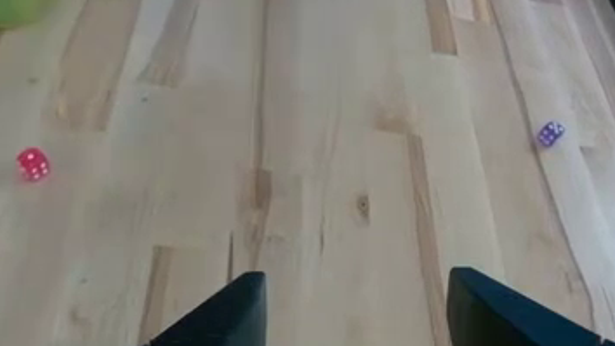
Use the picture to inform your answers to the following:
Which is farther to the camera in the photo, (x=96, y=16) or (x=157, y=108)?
(x=96, y=16)

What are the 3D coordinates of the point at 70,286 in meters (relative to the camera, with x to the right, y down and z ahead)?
(-0.129, 0.062, 0.305)

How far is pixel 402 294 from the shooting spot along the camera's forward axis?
0.337 meters

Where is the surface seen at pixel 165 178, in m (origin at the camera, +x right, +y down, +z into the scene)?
(-0.089, 0.004, 0.358)

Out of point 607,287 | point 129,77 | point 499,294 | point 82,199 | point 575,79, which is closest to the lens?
point 499,294

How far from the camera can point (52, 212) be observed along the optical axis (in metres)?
0.330

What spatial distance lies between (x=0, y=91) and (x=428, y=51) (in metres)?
0.324

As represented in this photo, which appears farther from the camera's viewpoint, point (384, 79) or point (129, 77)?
point (384, 79)

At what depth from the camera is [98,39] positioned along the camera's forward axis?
16.64 inches

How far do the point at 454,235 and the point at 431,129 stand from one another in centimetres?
9.2

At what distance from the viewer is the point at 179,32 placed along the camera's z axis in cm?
44.2

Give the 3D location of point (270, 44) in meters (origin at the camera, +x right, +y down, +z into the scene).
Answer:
(-0.029, -0.101, 0.452)

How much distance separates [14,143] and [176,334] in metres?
0.326

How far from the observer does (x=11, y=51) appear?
0.401m

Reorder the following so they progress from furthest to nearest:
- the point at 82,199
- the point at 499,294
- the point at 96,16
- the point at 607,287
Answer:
1. the point at 96,16
2. the point at 607,287
3. the point at 82,199
4. the point at 499,294

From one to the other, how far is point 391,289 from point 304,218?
70 mm

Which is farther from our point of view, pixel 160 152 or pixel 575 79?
pixel 575 79

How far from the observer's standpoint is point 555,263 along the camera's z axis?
14.57 inches

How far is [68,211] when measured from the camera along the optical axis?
0.332 metres

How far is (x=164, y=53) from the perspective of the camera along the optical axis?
426 millimetres

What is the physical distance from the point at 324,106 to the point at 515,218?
15.7cm

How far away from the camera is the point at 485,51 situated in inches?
19.48

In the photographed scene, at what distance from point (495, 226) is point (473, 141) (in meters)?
0.075
